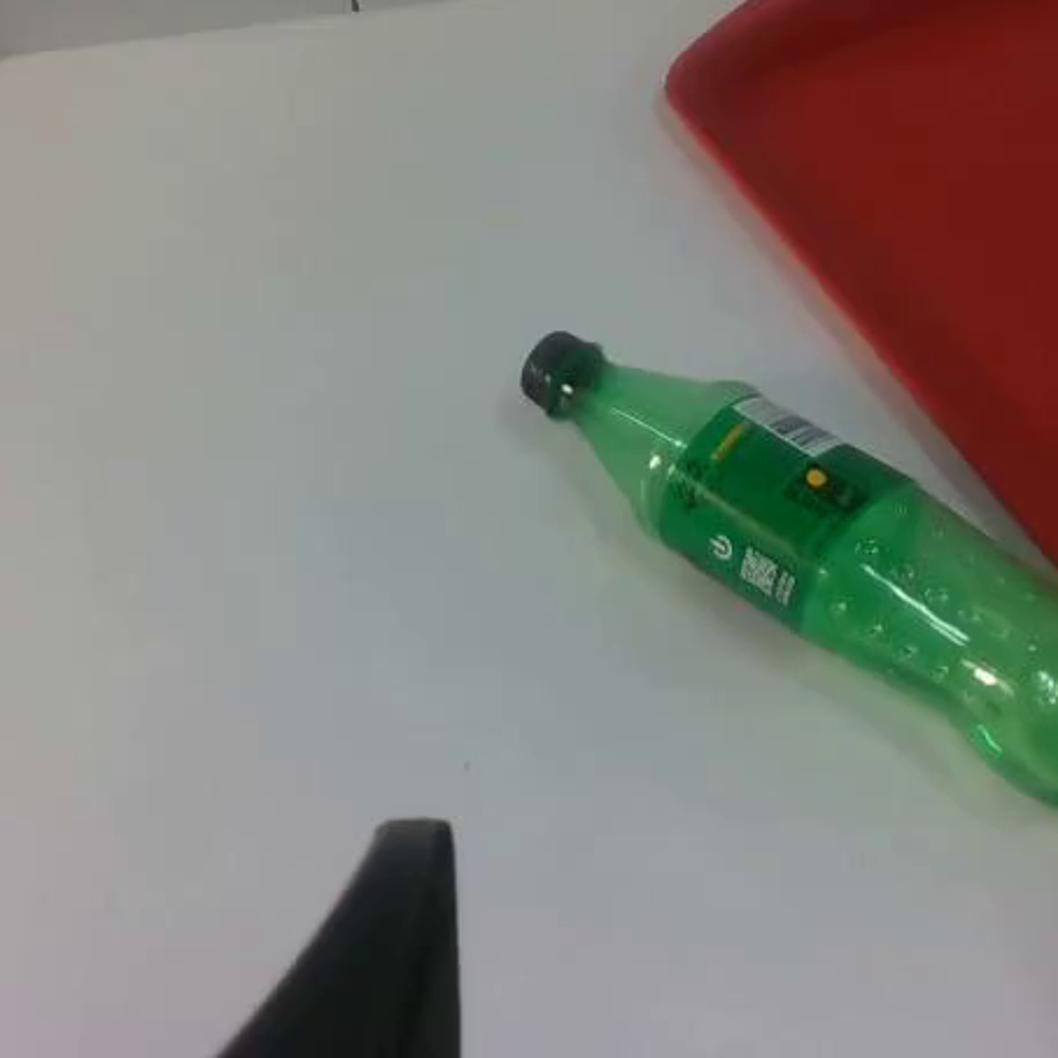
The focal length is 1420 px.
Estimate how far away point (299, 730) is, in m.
0.470
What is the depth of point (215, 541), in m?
0.525
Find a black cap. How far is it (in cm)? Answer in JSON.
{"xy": [562, 364], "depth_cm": 51.4}
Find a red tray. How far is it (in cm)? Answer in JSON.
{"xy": [977, 127], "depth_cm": 61.9}
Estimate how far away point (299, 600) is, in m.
0.504
